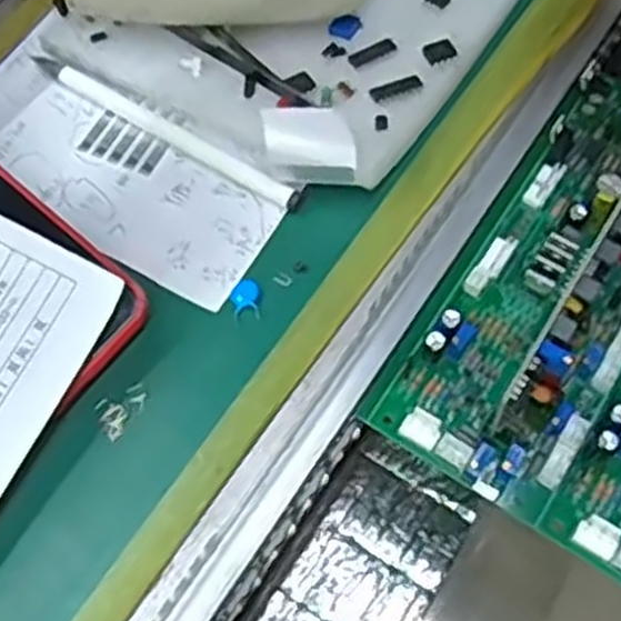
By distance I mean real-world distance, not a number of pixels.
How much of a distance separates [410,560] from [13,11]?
0.28m

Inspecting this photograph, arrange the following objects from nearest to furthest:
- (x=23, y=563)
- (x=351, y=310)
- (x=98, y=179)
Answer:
(x=23, y=563)
(x=351, y=310)
(x=98, y=179)

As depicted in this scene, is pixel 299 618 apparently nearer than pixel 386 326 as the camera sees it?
No

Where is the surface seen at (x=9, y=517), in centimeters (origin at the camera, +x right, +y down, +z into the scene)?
(-9.1, 6.3, 26.6)

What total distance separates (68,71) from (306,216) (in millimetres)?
119

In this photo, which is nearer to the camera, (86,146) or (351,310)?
(351,310)

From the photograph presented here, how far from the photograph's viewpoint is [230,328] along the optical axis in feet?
0.97

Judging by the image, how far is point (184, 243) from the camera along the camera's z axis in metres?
0.32

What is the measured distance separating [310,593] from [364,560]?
0.03 metres

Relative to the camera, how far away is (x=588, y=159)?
0.34 m

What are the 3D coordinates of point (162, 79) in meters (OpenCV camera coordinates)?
(-0.058, -0.091, 0.338)

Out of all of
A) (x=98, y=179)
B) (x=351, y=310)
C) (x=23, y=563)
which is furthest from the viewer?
(x=98, y=179)

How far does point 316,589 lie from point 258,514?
10.3cm

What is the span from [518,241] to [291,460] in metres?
0.12

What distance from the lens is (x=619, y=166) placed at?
337mm

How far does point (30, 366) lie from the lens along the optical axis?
0.900 feet

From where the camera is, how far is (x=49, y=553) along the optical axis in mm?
260

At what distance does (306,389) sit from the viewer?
28.8 cm

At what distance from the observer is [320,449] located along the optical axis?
29.0 cm

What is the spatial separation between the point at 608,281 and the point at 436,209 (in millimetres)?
67

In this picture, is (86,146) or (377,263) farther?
(86,146)

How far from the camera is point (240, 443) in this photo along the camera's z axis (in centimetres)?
27.3

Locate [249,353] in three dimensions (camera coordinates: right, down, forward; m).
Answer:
(-0.020, 0.014, 0.291)
